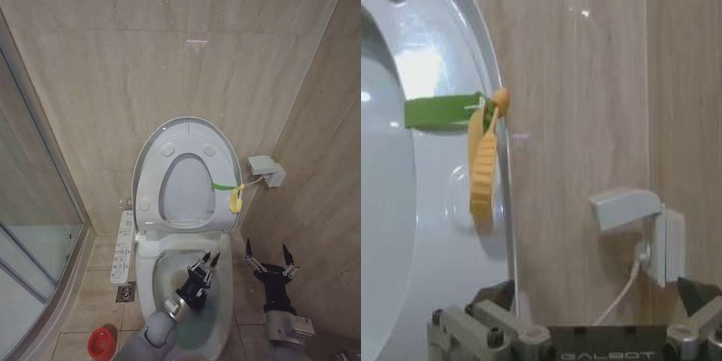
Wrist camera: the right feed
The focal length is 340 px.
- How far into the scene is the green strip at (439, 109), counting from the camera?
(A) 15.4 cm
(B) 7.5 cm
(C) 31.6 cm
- C
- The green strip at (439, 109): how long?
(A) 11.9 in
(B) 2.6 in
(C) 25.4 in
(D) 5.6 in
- B
